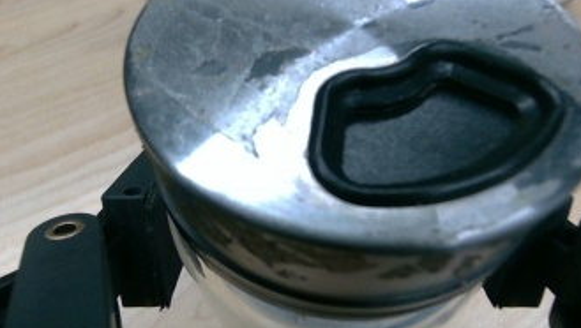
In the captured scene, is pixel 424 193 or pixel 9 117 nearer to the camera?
pixel 424 193

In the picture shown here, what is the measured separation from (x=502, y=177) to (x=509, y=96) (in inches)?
0.63

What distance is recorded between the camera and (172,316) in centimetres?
15.8

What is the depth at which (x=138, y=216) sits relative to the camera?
0.078 metres

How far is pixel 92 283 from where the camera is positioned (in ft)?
0.197

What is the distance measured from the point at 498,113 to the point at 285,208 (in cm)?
3.9

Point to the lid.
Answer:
(285, 53)

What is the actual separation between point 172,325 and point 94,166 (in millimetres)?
91

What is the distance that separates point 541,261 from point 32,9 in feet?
1.068

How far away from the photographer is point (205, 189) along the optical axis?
54 mm

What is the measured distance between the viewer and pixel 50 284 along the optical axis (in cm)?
6.0

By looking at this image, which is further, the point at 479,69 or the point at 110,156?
the point at 110,156

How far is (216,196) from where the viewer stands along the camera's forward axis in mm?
53

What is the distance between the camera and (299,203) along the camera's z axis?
0.174 ft

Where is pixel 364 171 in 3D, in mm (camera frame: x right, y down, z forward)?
(11, 1, 57)

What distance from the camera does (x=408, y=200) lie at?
0.175ft

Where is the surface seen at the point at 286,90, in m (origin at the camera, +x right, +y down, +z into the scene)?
(-0.001, -0.012, 0.062)

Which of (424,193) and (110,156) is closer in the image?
(424,193)
